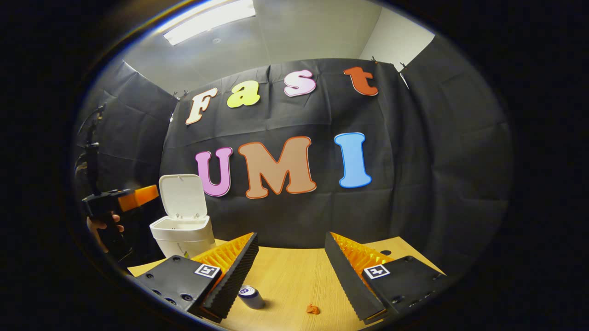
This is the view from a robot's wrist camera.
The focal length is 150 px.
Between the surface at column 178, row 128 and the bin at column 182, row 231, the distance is 866mm.
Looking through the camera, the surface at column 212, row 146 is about 705mm away.
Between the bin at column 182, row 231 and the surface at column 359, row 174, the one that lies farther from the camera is the surface at column 359, row 174.
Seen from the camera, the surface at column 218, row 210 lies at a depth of 707mm.
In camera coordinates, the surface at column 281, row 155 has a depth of 624mm.
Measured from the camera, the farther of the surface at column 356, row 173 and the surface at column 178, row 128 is the surface at column 178, row 128.
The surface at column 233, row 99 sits 700mm from the camera.
